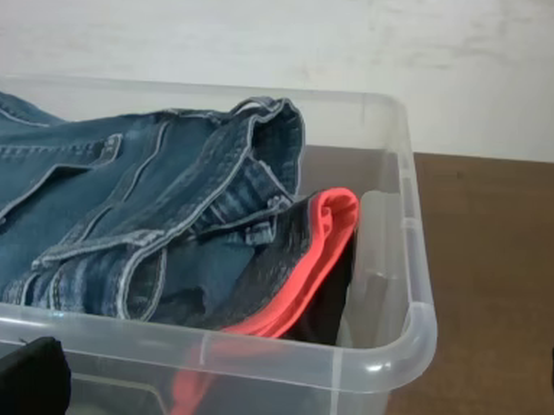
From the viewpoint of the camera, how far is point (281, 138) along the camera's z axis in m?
0.339

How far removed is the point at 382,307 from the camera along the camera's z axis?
0.208 meters

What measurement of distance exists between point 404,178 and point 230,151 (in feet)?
0.355

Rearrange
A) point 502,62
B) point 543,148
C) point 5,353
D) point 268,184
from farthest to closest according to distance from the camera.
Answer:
point 543,148
point 502,62
point 268,184
point 5,353

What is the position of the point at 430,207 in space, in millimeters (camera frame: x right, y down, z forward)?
(162, 0, 491)

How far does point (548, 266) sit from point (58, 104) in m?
0.452

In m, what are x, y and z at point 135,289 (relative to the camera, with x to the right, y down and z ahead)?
(-0.060, 0.035, 0.201)

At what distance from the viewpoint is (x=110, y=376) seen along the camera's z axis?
16.3 centimetres

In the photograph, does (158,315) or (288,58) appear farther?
(288,58)

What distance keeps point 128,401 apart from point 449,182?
1.479 feet

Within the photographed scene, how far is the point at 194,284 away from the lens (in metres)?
0.231

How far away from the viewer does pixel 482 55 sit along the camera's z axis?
540 mm

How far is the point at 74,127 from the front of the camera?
381 mm

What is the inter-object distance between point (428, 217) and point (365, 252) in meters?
0.240

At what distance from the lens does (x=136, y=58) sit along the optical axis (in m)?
0.618

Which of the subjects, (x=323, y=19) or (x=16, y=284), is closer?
(x=16, y=284)

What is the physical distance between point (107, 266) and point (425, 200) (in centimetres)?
38.4

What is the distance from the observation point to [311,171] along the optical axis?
0.400 meters

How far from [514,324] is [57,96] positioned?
1.366 feet

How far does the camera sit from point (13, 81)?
0.416 m

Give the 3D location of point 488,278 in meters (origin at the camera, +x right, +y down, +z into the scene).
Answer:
(0.176, 0.059, 0.387)

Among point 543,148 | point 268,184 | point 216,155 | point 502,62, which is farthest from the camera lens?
point 543,148
